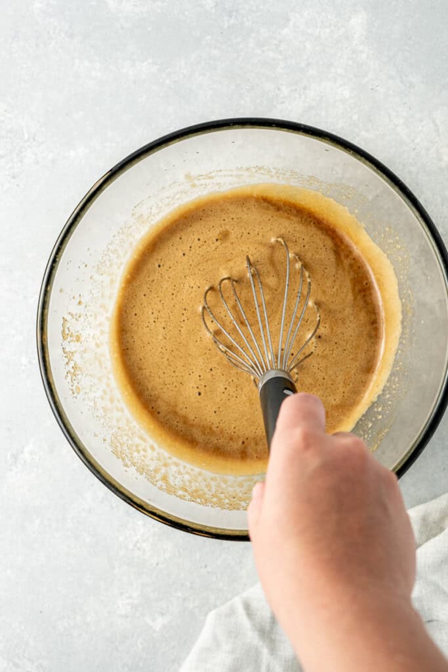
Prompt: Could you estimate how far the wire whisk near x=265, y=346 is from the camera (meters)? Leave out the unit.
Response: 0.528

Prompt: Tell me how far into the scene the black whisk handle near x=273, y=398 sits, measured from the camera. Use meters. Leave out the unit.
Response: 0.409

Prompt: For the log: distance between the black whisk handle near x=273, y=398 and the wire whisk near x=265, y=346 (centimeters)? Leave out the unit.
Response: 12.1

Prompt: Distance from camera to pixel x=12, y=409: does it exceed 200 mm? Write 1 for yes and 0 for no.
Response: 1

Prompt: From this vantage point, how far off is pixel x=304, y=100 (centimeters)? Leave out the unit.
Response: 51.8

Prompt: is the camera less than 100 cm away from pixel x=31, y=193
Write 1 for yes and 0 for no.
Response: 1

